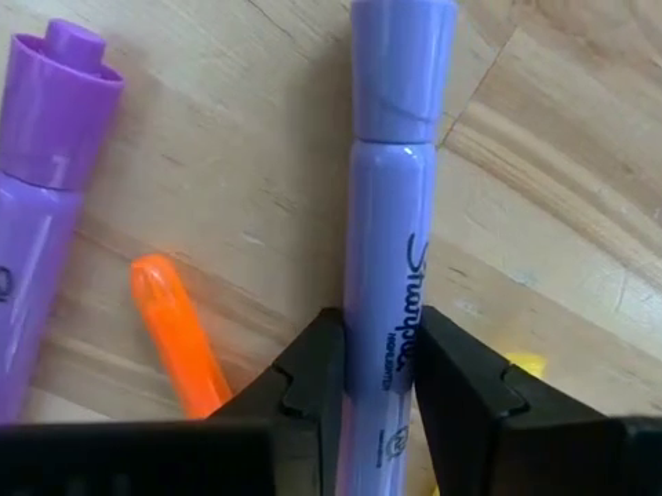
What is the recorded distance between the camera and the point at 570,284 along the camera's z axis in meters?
0.110

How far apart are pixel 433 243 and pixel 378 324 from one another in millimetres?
30

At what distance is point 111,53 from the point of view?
0.092 metres

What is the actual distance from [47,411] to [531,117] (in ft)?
0.487

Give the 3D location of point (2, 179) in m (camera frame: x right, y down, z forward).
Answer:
(-0.061, -0.013, 0.083)

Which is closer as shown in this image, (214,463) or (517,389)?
(214,463)

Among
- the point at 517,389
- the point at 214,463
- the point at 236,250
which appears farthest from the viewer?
the point at 236,250

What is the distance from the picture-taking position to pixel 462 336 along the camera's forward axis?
0.087m

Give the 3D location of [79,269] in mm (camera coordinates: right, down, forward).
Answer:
(-62, 5, 111)

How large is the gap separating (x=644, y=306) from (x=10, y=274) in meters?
0.145

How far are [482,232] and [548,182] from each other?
0.018 meters

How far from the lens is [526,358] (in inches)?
4.64

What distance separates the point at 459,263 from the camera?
10.8cm

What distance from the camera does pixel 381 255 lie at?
0.268 feet

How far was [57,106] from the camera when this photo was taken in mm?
79

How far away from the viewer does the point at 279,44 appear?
91 millimetres

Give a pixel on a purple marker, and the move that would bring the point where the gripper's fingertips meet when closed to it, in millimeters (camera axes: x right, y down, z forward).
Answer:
[19, 236], offset (-72, -21, -22)

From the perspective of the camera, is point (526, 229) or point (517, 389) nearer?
point (517, 389)

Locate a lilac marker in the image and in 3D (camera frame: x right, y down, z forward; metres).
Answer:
[388,248], at (0.010, 0.000, 0.081)
